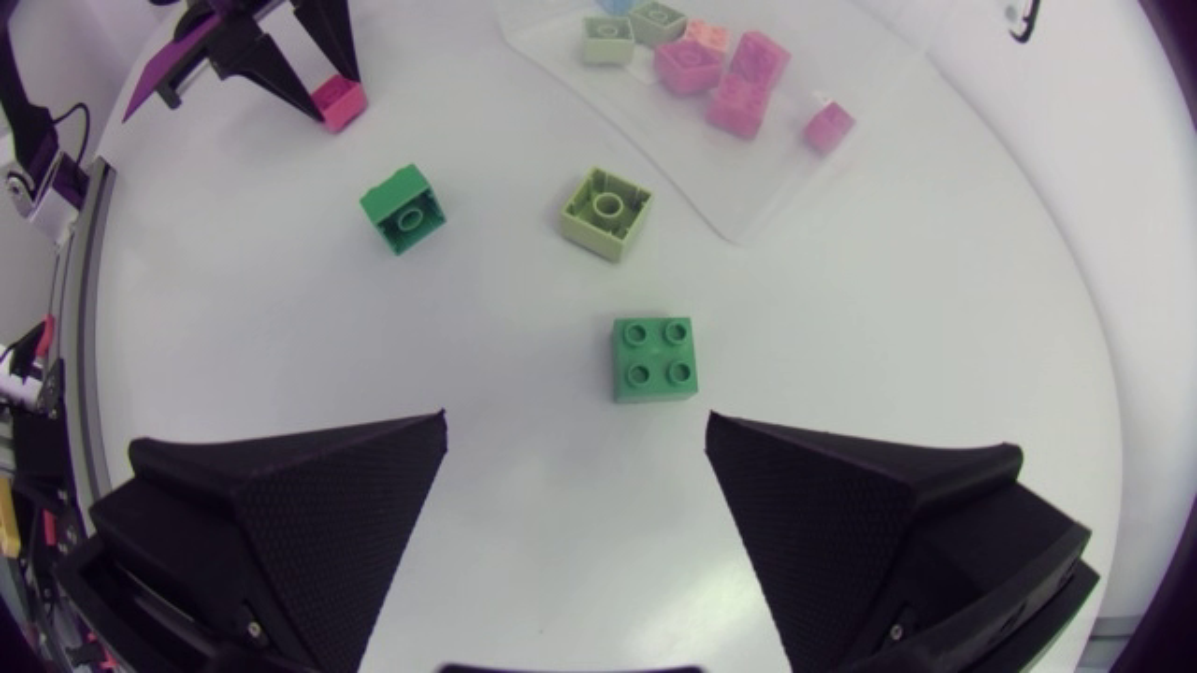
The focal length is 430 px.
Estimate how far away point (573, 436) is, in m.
0.171
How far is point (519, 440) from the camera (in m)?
0.170
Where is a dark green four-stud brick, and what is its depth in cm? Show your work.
Location: (657, 359)
Edge pixels: (613, 361), (695, 357)
Size in pixels = √((695 - 613)² + (361 - 357)²) = 82 px
Real size ≈ 3.3 cm
Distance from the camera = focal length × real size / size in pixels = 430 × 3.3 / 82 = 17.3 cm
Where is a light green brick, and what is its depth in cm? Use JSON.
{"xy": [606, 212], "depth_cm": 19.4}
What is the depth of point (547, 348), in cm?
18.4
